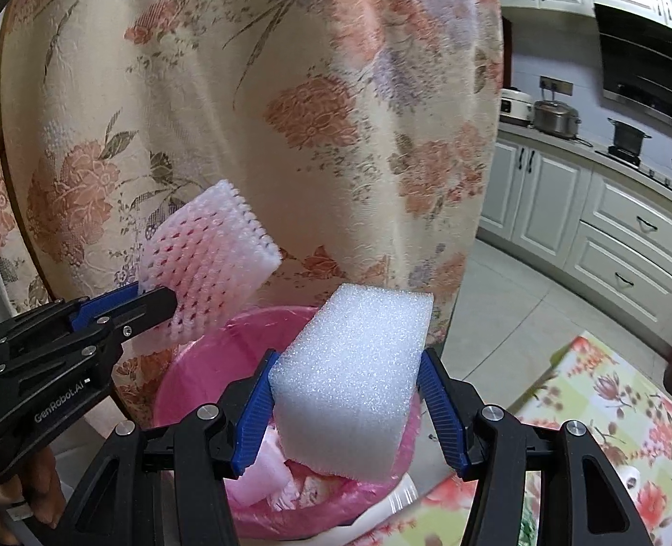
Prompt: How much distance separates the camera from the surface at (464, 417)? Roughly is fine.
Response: 7 centimetres

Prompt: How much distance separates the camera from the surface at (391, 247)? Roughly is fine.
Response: 35 centimetres

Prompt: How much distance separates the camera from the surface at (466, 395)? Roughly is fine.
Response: 8 centimetres

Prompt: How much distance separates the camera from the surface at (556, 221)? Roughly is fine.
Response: 124 centimetres

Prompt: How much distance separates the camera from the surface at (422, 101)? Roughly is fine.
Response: 30 centimetres

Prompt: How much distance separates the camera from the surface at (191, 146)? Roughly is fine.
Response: 21 centimetres

